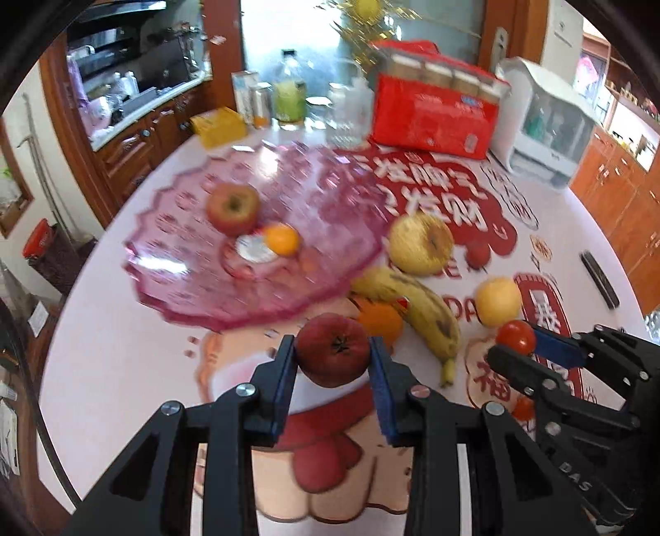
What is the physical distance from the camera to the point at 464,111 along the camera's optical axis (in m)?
0.367

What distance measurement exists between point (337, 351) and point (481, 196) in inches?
16.63

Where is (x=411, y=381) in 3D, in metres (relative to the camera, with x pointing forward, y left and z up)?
(0.084, -0.030, -0.037)

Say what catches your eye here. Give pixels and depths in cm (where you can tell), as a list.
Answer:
- tablecloth (124, 363): 19.2 cm
- red package (433, 118): 38.6 cm
- bottle (290, 93): 42.7 cm
- speckled pear (421, 242): 22.6 cm
- apple (233, 209): 25.5 cm
- white appliance (545, 124)

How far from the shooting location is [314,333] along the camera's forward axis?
10.4 cm

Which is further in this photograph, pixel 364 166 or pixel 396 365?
pixel 364 166

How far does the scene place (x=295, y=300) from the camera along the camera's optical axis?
0.554 feet

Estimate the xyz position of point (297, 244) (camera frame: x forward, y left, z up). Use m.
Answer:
(0.262, 0.032, 0.037)

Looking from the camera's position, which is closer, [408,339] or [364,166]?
[408,339]

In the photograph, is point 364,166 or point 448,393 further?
point 364,166

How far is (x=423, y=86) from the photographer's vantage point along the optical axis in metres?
0.337

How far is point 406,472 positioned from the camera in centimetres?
15.3

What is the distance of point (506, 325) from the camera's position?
0.126 m

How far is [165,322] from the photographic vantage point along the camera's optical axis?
0.735 ft

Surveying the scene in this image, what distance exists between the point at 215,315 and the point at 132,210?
353 mm

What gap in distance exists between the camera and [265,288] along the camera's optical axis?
0.251 meters

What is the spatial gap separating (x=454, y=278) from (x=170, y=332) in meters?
0.314

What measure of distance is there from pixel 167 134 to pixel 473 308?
1.795 m
